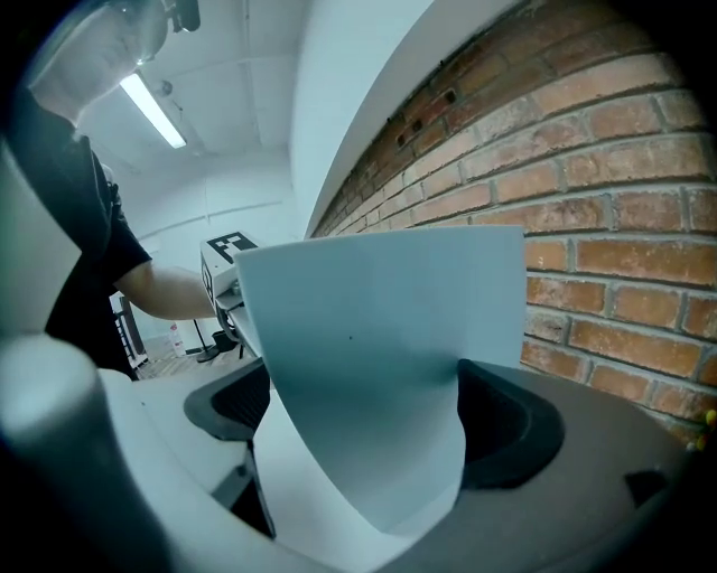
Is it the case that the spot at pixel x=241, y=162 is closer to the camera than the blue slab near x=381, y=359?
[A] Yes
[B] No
B
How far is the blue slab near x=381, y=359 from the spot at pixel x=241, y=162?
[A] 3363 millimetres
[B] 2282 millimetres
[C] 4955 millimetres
A
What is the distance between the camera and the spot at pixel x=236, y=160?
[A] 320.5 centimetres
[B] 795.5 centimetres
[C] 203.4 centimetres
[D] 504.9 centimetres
C
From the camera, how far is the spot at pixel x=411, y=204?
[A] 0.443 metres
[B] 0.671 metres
A
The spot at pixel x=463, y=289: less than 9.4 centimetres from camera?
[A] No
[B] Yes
B
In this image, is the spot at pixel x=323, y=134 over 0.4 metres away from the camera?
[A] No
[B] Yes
B
